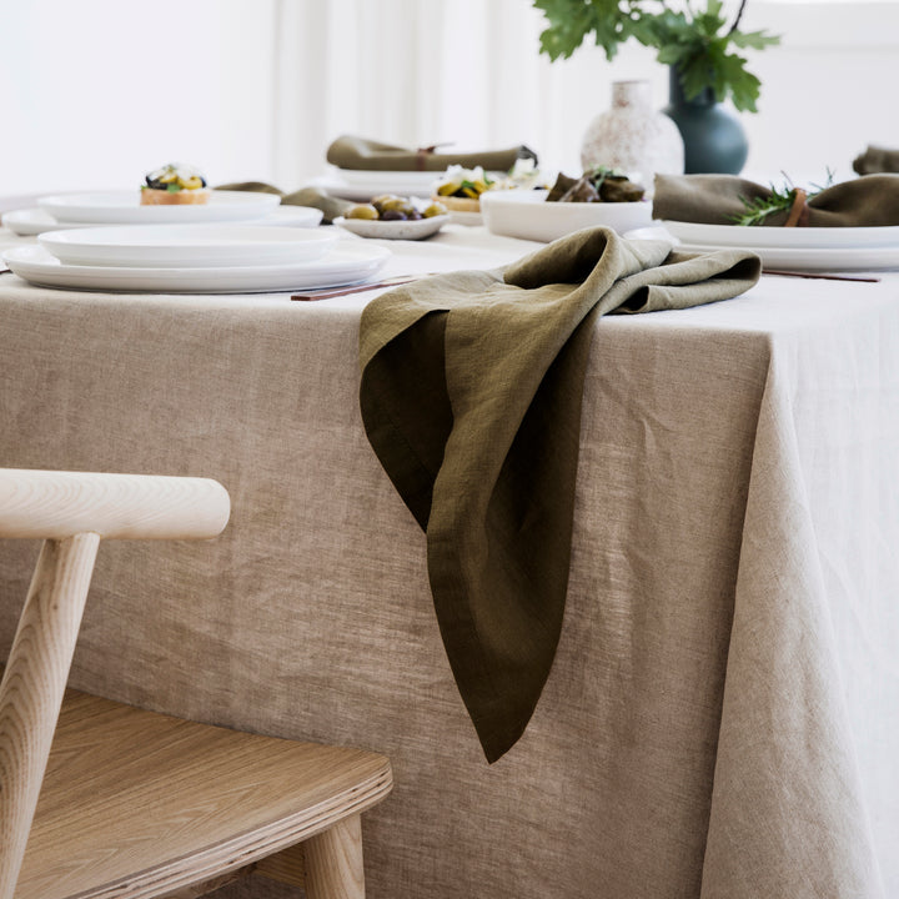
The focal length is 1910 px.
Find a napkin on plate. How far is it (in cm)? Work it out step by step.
Location: (506, 437)
Edges: (487, 756), (555, 242)
Apparent size = sqrt((555 - 487)**2 + (756 - 242)**2) = 518 px
True size ~ 36.6 cm
Distance = focal length * true size / apparent size = 1910 * 36.6 / 518 = 135.0 cm
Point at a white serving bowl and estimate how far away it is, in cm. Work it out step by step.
Location: (556, 215)
Edges: (481, 212), (651, 217)
Apparent size = sqrt((651 - 481)**2 + (217 - 212)**2) = 170 px
True size ~ 16.3 cm
Distance = focal length * true size / apparent size = 1910 * 16.3 / 170 = 183.1 cm
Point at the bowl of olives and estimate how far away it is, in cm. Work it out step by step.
Location: (395, 217)
Edges: (335, 219), (448, 217)
Apparent size = sqrt((448 - 335)**2 + (219 - 217)**2) = 113 px
True size ~ 11.3 cm
Distance = focal length * true size / apparent size = 1910 * 11.3 / 113 = 191.0 cm
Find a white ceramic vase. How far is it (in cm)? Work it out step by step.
Location: (633, 137)
Edges: (602, 112), (681, 174)
Apparent size = sqrt((681 - 602)**2 + (174 - 112)**2) = 100 px
True size ~ 12.0 cm
Distance = focal length * true size / apparent size = 1910 * 12.0 / 100 = 229.2 cm
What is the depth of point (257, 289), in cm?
149.9
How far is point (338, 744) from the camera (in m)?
1.449
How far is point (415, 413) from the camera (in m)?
1.376
